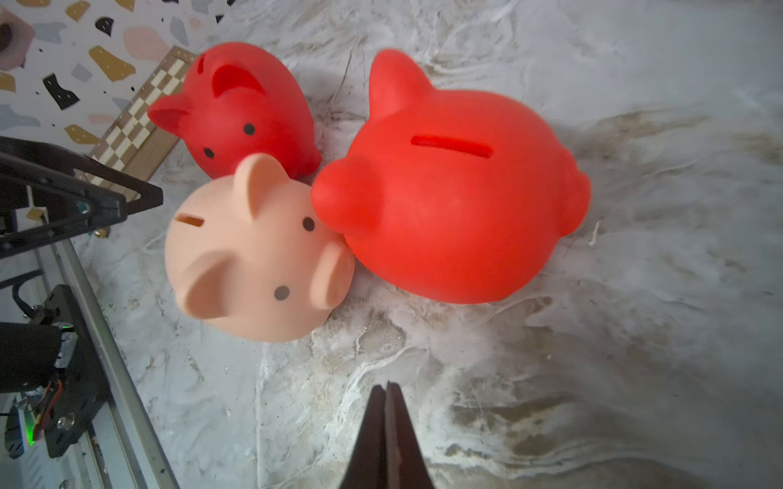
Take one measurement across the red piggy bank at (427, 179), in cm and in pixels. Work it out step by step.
True size ≈ 9.7 cm
Edge pixels: (352, 142), (556, 242)
Size in pixels = √((556 − 352)² + (242 − 142)²) = 227 px
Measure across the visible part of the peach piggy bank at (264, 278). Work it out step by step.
True size ≈ 9.9 cm
Edge pixels: (203, 186), (303, 335)
Size in pixels = √((303 − 203)² + (335 − 186)²) = 179 px
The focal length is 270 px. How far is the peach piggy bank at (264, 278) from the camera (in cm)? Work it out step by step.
Distance = focal length × true size ÷ size in pixels = 270 × 9.9 ÷ 179 = 14.9 cm
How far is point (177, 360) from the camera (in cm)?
25.4
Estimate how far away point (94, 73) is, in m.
0.449
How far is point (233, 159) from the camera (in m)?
0.206
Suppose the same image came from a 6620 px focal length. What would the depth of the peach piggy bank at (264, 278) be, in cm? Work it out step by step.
Distance = focal length × true size ÷ size in pixels = 6620 × 9.9 ÷ 179 = 366.1 cm
